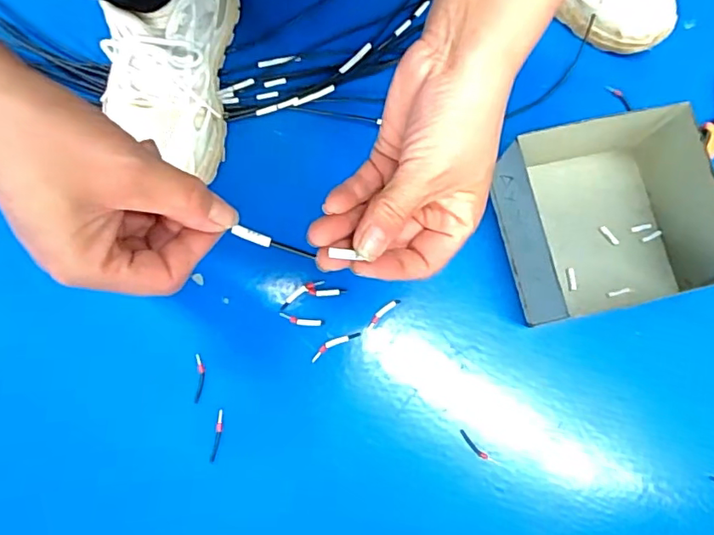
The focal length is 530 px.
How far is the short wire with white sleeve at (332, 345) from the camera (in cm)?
48.7
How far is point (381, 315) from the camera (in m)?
0.49
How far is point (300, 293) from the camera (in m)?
0.49
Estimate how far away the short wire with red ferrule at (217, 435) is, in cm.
46.9
